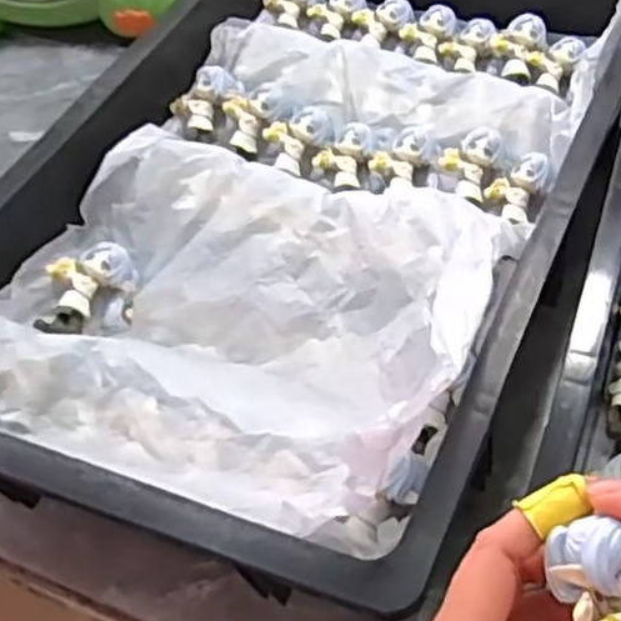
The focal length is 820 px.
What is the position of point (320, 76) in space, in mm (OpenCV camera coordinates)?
(9, -157, 563)

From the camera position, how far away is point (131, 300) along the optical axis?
0.503 m

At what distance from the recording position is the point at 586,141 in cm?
43.8

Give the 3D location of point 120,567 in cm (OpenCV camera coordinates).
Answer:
(-9.1, 12.9, 44.6)

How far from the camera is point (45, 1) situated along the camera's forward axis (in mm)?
682

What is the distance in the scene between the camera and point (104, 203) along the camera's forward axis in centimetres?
52.2

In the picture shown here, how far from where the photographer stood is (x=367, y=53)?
1.840 ft

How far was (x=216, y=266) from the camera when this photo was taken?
0.484 meters

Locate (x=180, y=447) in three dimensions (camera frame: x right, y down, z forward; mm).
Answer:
(-58, 65, 415)

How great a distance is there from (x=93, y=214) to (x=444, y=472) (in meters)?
0.282

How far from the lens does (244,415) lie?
1.344 feet

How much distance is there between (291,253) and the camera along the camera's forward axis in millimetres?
475

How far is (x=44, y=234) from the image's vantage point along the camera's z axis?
501 mm

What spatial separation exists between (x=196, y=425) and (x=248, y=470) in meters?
0.036

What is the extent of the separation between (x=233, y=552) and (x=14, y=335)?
19.3 cm

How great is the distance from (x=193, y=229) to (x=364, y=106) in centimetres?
14.1

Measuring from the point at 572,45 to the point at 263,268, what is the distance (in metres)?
0.264
